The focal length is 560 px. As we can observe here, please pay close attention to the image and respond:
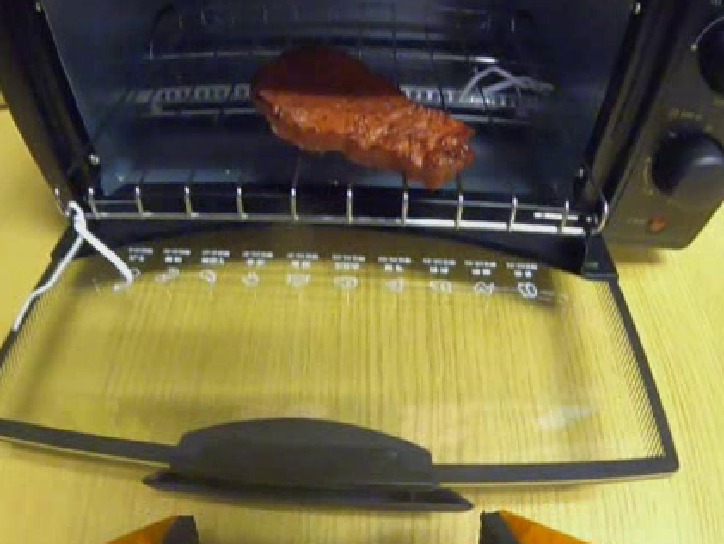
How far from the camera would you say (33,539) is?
0.564ft

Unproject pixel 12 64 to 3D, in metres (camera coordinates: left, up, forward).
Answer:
(0.139, 0.099, 0.182)

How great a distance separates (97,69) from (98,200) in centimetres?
7.4

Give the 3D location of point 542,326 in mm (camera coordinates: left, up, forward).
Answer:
(-84, -28, 252)

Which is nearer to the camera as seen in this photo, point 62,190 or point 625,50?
point 625,50

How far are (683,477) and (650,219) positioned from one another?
0.439 ft

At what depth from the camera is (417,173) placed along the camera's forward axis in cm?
19.5

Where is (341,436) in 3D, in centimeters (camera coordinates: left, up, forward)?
(0.6, -6.1, 17.6)

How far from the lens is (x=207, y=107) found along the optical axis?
29.6 centimetres

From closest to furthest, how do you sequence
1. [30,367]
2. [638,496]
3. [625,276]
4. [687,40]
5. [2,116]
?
[687,40], [638,496], [30,367], [625,276], [2,116]

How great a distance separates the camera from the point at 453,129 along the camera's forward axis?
198 mm

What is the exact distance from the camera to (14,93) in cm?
19.4

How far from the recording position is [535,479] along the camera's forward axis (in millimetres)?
186

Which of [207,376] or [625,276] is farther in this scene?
[625,276]

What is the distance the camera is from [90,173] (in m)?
0.24

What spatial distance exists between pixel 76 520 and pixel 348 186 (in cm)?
19.9

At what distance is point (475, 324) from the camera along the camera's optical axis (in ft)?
0.83

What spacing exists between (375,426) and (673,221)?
0.17m

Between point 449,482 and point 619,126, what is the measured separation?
0.551ft

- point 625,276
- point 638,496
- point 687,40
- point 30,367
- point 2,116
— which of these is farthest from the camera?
point 2,116

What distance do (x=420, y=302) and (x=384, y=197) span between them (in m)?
0.06

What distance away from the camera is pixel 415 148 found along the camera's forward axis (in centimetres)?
19.1
